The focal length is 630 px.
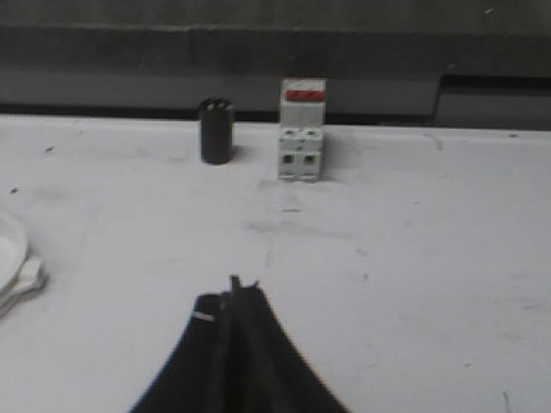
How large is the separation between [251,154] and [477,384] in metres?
0.27

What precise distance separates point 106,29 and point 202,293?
0.901ft

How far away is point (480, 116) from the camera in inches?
23.70

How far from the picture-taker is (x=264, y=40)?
555 mm

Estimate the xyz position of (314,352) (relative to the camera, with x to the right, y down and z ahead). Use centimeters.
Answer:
(2.3, 8.8, 38.9)

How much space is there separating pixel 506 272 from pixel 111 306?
0.27 metres

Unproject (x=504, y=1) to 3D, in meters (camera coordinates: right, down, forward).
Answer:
(0.212, -0.191, 0.598)

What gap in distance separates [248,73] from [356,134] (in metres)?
0.12

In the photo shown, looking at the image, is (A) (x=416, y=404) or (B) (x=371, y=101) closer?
(A) (x=416, y=404)

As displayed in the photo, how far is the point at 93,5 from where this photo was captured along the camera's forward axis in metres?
0.59

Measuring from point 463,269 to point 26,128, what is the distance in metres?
0.42

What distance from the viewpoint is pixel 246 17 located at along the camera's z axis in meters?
0.57

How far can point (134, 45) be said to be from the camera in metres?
0.56

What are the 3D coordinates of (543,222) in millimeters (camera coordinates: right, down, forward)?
(200, 11, 496)

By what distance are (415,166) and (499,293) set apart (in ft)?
0.50

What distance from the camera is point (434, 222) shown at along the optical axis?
1.617 feet

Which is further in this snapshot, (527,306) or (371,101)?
(371,101)

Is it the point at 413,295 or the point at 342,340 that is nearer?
the point at 342,340

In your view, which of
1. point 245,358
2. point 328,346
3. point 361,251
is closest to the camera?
point 245,358

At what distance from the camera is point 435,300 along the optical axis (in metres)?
0.43

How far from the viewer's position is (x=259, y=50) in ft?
1.84

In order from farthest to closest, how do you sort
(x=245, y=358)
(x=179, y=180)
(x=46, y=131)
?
(x=46, y=131) → (x=179, y=180) → (x=245, y=358)

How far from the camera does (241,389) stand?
9.2 centimetres
